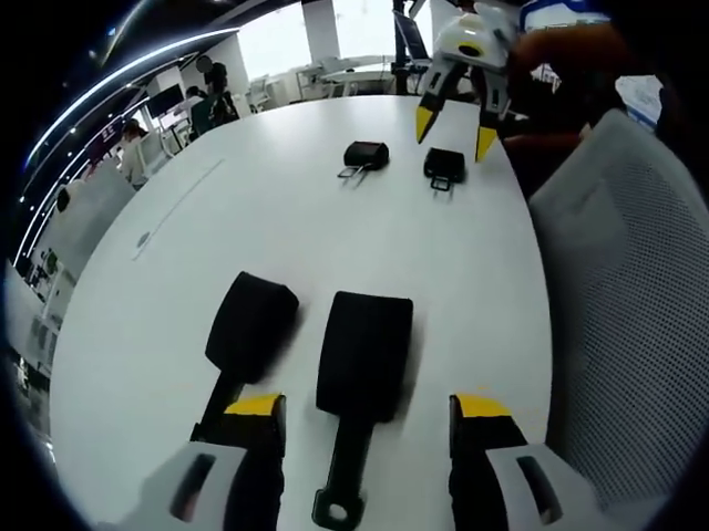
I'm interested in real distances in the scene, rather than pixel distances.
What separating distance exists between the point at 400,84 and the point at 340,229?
2.935ft

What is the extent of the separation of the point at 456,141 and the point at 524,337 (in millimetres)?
320

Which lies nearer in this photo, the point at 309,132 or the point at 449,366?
the point at 449,366

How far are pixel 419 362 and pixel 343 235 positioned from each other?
0.420 ft

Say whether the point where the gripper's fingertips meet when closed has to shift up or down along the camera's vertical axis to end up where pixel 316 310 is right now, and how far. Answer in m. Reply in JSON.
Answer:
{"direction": "up", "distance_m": 0.037}

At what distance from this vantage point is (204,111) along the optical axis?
1.58 meters

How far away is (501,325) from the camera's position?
149 mm

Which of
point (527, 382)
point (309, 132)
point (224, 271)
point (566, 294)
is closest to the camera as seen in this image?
point (527, 382)

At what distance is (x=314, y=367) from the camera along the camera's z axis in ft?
0.48

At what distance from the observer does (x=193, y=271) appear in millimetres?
209

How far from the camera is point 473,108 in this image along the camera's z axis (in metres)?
0.43

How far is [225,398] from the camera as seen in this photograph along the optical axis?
5.21 inches

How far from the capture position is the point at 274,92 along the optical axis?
2676 mm

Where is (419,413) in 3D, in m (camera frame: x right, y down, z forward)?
(0.034, 0.081, 0.125)

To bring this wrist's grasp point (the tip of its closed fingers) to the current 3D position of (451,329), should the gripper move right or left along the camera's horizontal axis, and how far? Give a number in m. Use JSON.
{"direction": "right", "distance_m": 0.057}

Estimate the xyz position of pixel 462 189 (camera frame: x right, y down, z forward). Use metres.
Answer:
(0.111, -0.104, 0.235)

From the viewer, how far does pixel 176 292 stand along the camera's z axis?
19.6 cm

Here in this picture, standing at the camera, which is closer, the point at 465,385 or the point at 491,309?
the point at 465,385

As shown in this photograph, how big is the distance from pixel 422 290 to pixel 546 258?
0.15 m

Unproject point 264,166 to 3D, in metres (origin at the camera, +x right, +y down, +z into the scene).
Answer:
(-0.160, -0.183, 0.316)

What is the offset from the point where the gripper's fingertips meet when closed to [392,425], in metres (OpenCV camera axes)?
(0.014, 0.029, 0.007)

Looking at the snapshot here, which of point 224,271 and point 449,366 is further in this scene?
point 224,271

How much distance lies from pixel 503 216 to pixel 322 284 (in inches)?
7.63

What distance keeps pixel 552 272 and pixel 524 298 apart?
0.207 ft

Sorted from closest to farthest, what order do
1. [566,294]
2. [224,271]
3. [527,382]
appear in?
[527,382]
[566,294]
[224,271]

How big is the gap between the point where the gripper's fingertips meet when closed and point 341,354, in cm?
2.6

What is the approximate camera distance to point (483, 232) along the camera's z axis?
197mm
